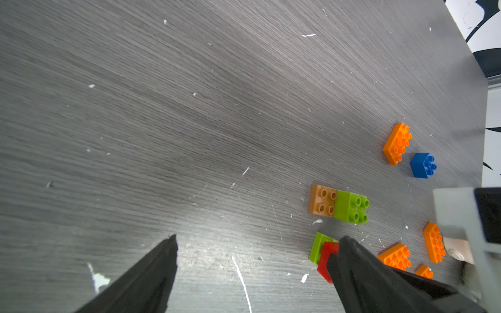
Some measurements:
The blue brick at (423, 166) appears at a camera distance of 304 mm.
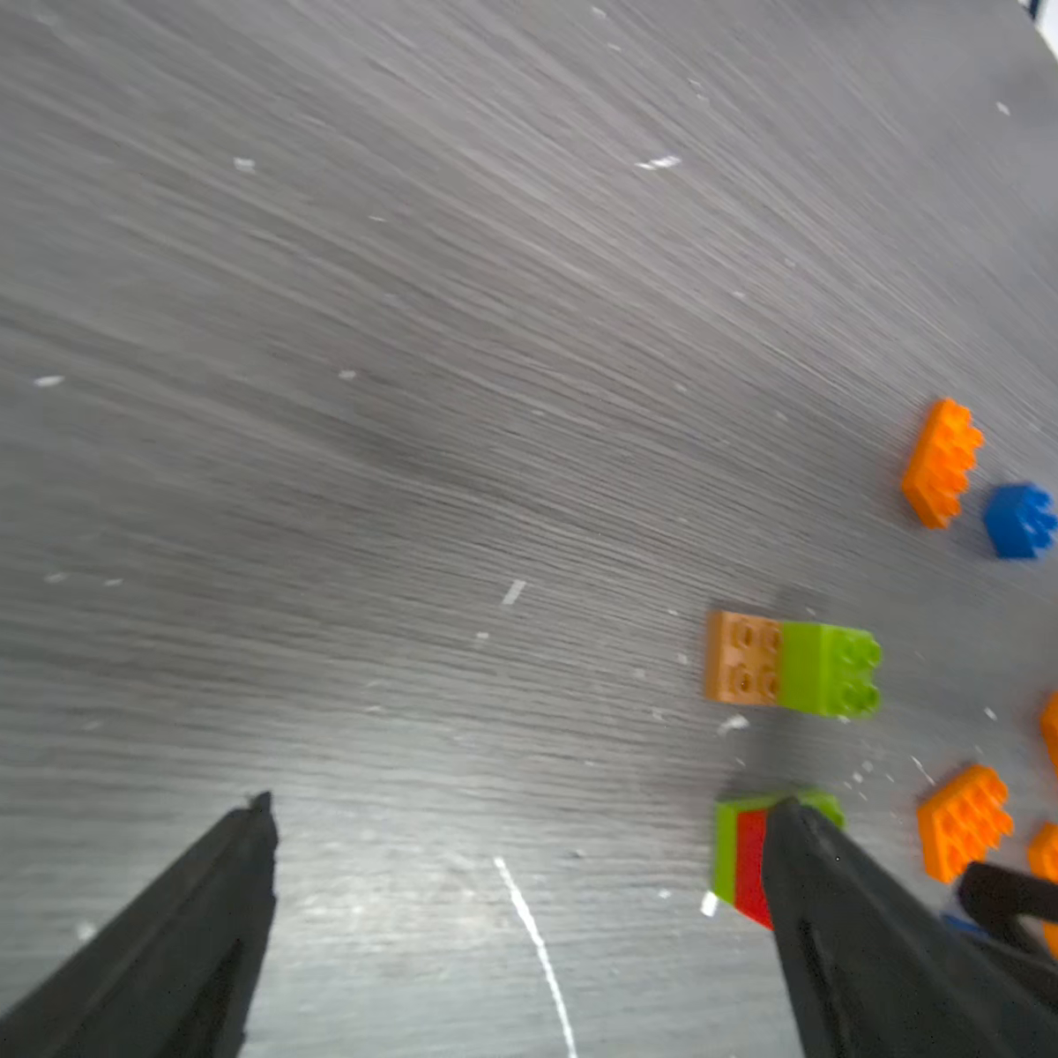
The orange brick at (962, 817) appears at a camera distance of 293 mm.
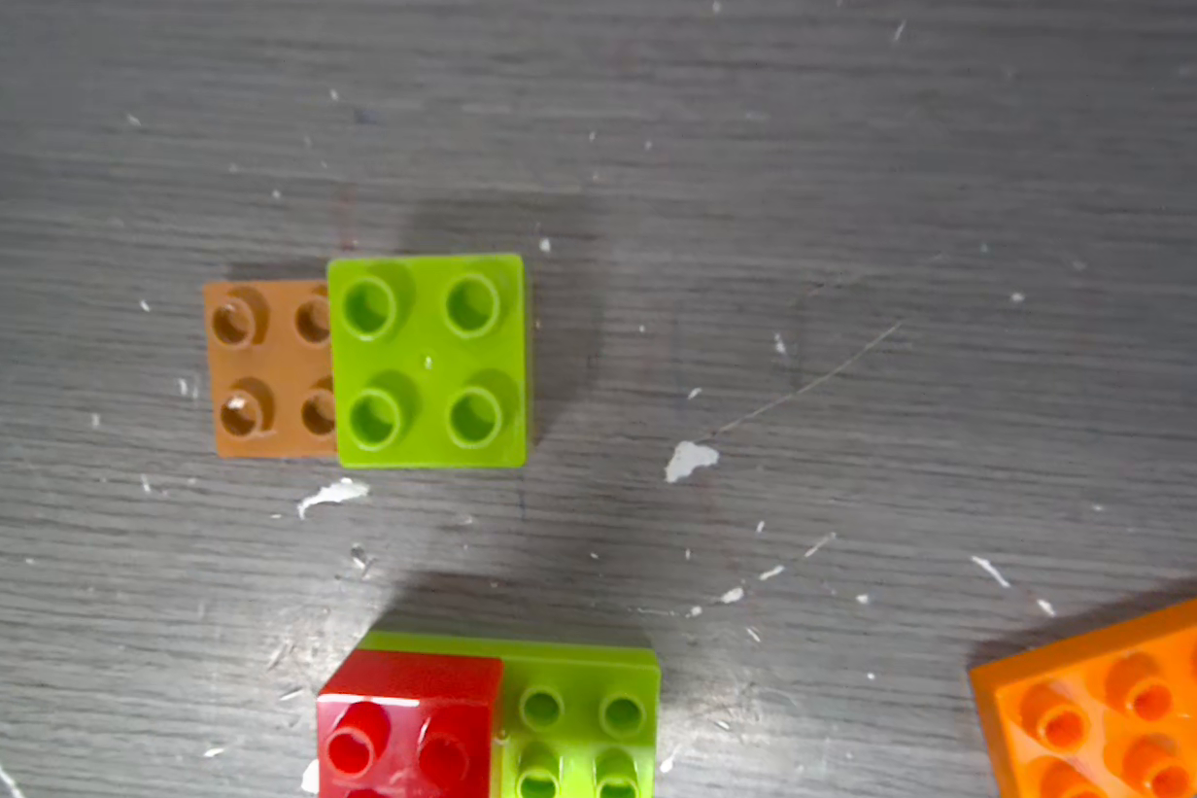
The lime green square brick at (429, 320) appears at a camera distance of 102 mm.
